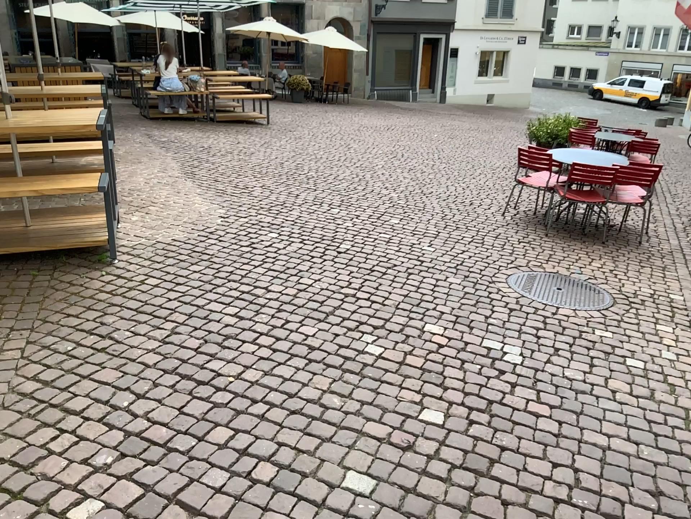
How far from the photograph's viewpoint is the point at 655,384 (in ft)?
10.3

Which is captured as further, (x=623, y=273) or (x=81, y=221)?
(x=623, y=273)

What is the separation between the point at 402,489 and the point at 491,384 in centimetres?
101

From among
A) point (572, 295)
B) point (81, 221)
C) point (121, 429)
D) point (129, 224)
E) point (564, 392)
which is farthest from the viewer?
point (129, 224)

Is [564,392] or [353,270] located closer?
[564,392]

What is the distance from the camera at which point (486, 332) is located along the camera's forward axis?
3514 mm

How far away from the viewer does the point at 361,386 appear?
110 inches

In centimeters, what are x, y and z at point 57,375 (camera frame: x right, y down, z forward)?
(-129, 53, 262)

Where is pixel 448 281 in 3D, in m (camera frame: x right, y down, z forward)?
(0.80, 0.16, 4.24)

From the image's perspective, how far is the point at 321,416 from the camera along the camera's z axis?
251 cm

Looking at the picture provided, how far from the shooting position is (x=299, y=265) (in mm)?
4277

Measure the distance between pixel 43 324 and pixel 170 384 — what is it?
0.92 meters

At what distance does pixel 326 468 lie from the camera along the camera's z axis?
2.19 meters

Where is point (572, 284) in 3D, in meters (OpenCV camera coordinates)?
(1.78, 0.18, 4.40)

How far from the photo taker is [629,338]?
3.68 m

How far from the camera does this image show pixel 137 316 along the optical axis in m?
3.31

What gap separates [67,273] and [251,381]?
1.79 m

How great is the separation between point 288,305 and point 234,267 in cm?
75

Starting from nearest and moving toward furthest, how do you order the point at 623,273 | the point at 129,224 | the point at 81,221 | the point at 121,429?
the point at 121,429
the point at 81,221
the point at 623,273
the point at 129,224

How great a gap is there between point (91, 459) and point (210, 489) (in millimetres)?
494

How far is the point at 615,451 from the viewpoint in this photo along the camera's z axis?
248 cm

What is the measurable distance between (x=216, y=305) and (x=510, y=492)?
2067mm
